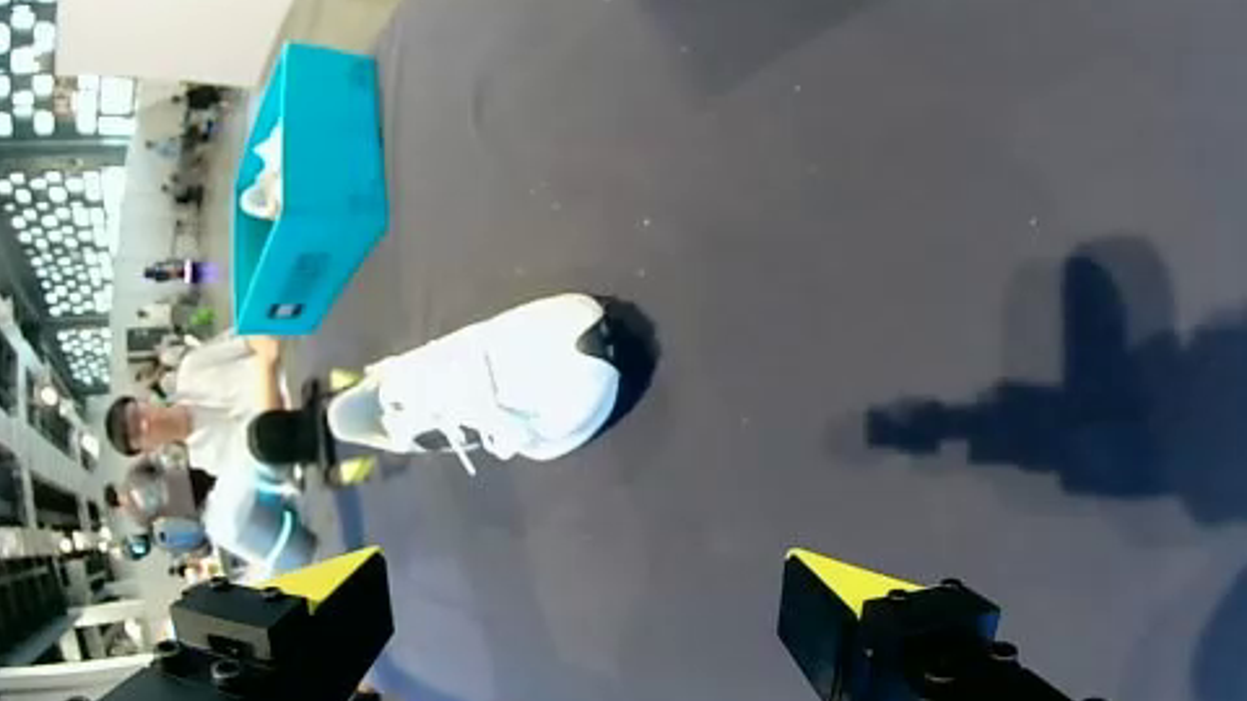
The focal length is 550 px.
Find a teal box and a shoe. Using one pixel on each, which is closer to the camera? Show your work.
Teal box: at (294, 266), depth ≈ 63.0 cm
Shoe: at (526, 382), depth ≈ 33.8 cm
Depths: 33.8 < 63.0
Closer: shoe
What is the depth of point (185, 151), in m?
6.086
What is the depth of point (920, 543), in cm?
23.1
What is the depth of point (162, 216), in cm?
603.7
